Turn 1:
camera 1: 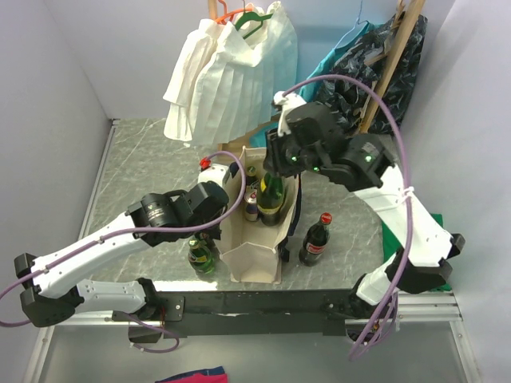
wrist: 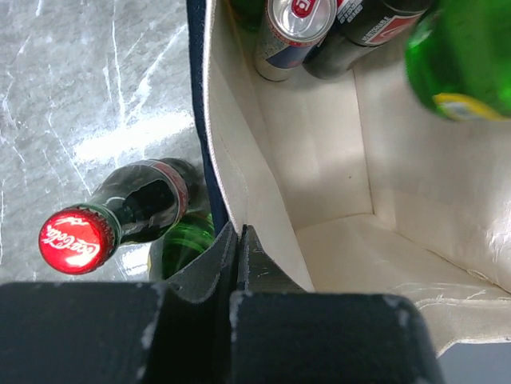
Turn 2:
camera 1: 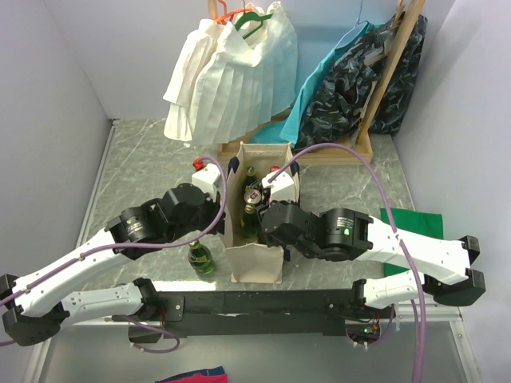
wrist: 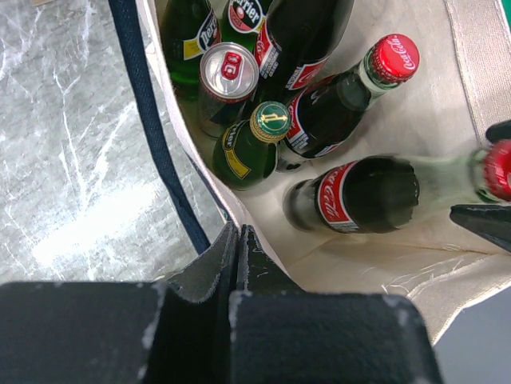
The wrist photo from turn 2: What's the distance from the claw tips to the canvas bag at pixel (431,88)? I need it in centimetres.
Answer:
About 17.0 cm
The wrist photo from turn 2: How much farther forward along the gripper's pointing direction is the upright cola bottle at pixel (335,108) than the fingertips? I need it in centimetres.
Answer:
About 11.5 cm
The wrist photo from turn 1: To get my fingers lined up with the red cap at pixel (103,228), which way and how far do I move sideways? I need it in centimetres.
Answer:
5.5 cm to the left
